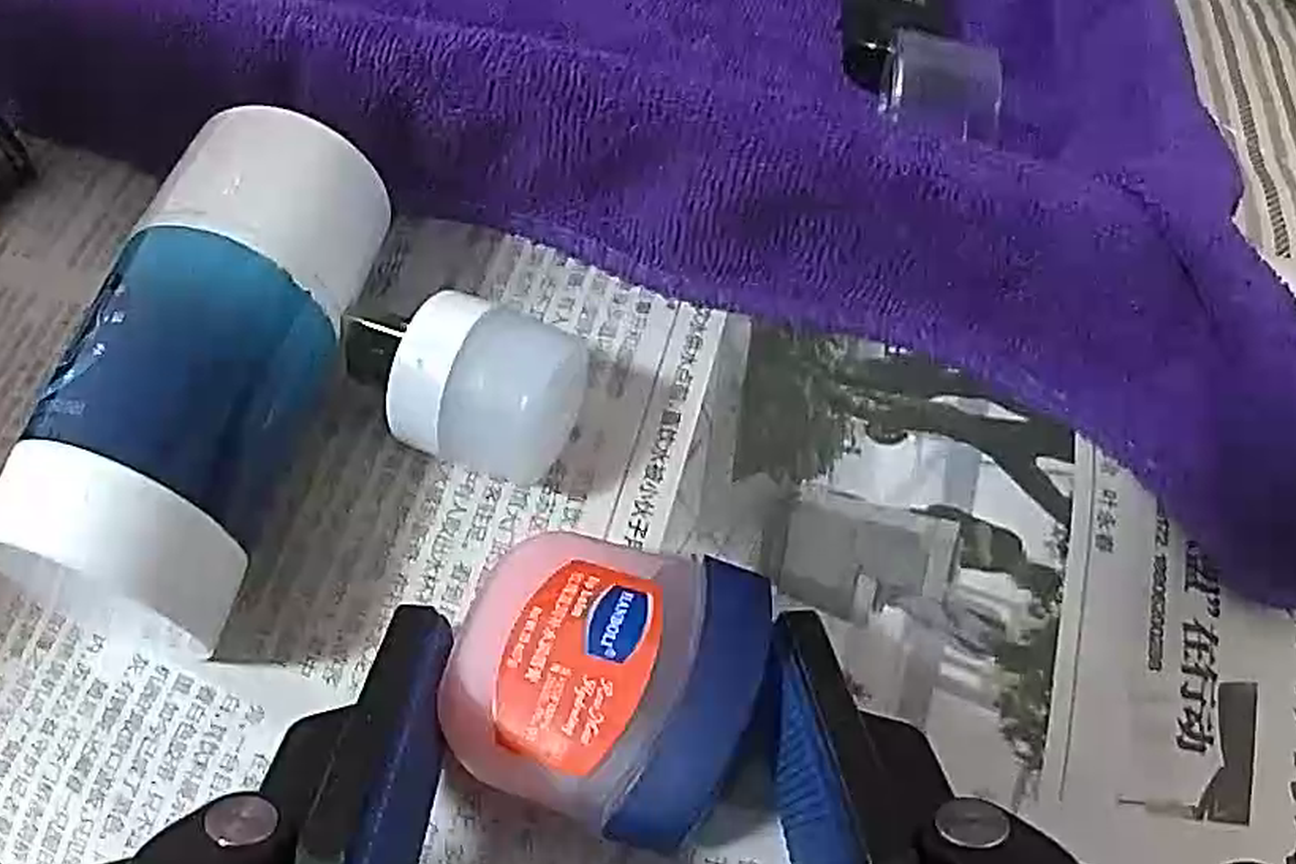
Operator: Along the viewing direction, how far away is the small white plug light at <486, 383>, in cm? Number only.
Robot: 12.8
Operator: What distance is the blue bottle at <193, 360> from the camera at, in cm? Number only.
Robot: 11.8
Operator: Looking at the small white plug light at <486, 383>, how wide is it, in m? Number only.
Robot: 0.026
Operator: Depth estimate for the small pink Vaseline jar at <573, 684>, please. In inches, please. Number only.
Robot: 4.2
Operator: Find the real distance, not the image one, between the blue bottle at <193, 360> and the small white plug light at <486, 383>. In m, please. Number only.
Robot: 0.039
